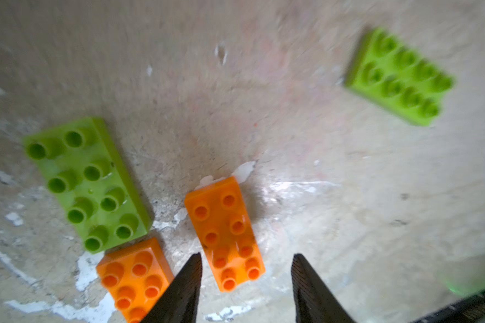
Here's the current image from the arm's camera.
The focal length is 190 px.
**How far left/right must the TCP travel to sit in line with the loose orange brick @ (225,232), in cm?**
Probably 1.3 centimeters left.

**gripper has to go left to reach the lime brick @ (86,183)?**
Yes

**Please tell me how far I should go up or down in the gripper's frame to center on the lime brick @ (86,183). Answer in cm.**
Move the gripper 3.6 centimeters up.

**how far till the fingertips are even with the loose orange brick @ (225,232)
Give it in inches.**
Estimated 0.6 inches.

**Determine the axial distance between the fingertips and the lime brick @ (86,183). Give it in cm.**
1.6 centimeters or so.

